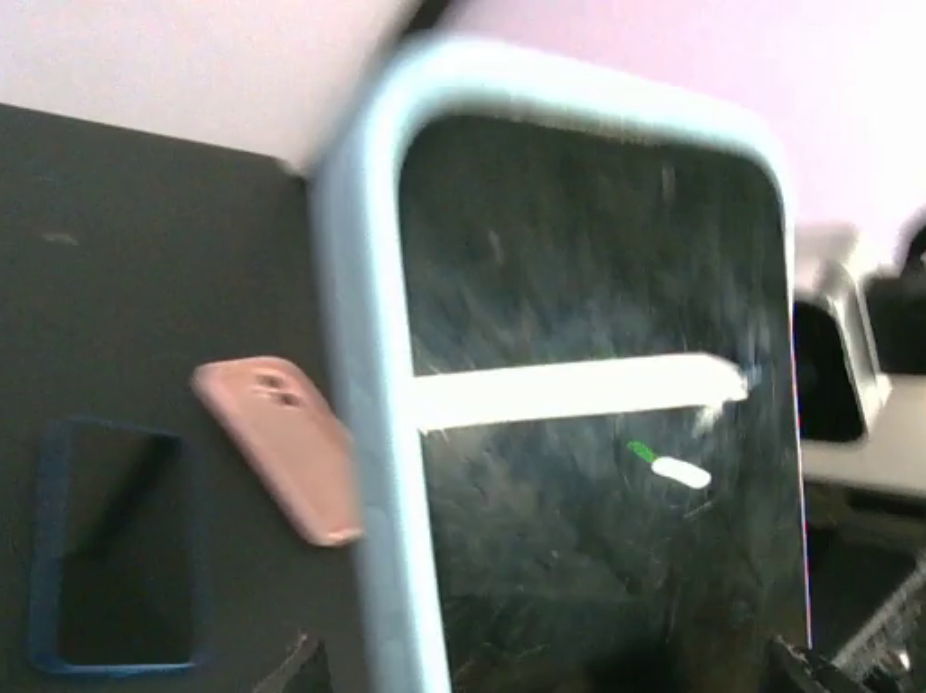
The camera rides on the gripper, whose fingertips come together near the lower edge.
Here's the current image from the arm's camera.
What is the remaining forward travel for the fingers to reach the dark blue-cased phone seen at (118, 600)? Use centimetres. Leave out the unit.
20
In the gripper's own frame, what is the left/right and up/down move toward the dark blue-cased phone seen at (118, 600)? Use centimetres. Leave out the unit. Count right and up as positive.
(-21, -15)
